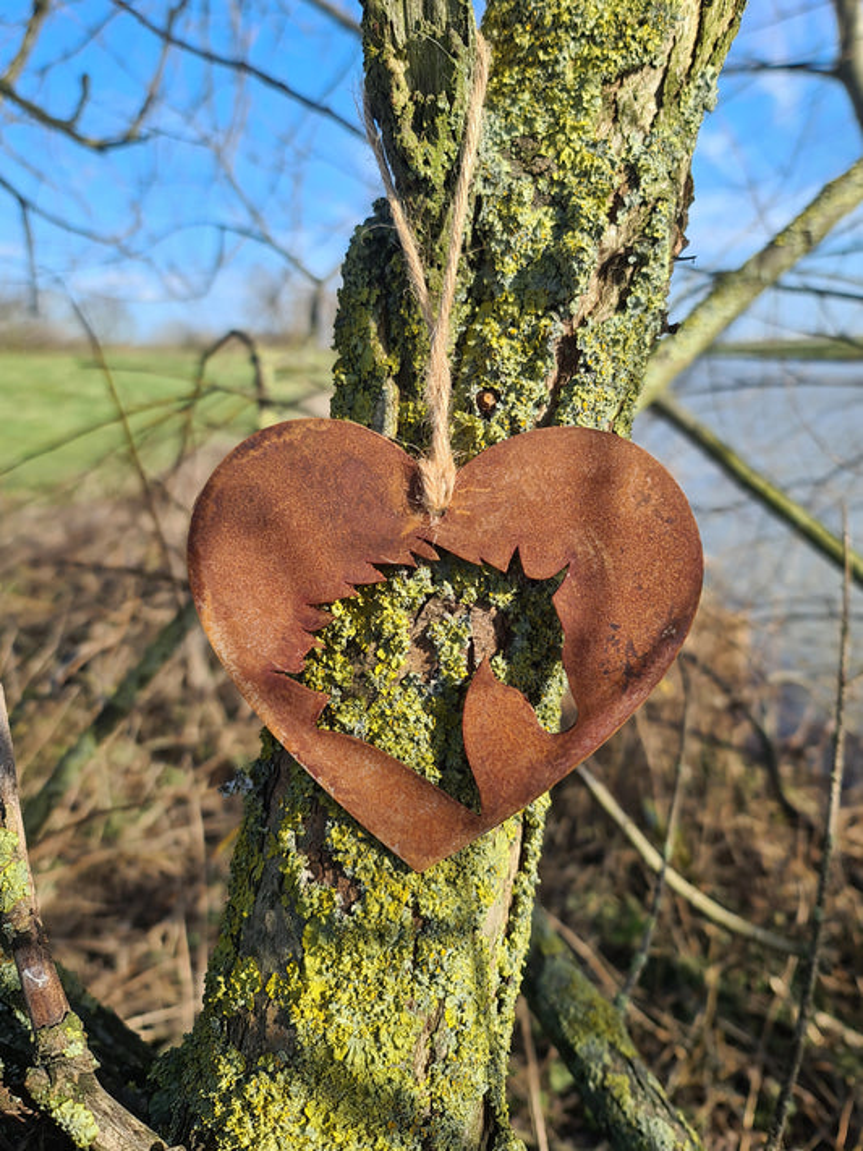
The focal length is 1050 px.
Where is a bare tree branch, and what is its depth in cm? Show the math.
Position in the image: (677, 878)
Endpoints: (575, 772), (799, 954)
Span in the image = sqrt((799 - 575)**2 + (954 - 772)**2) = 289 px
Real span ~ 13.0 cm
Depth = focal length * real span / span in the image = 1050 * 13.0 / 289 = 47.2 cm
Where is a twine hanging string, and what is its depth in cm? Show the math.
Position in the image: (437, 324)
Endpoints: (433, 518), (476, 38)
Span in the image = sqrt((476 - 433)**2 + (518 - 38)**2) = 482 px
Real span ~ 10.6 cm
Depth = focal length * real span / span in the image = 1050 * 10.6 / 482 = 23.1 cm
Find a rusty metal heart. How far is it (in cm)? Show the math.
Position in the image: (496, 512)
Endpoints: (195, 590), (695, 609)
Span in the image = sqrt((695 - 195)**2 + (609 - 590)**2) = 500 px
Real span ~ 11.3 cm
Depth = focal length * real span / span in the image = 1050 * 11.3 / 500 = 23.7 cm
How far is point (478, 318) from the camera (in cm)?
24.0
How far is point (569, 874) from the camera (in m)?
0.64
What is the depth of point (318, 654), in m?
0.24
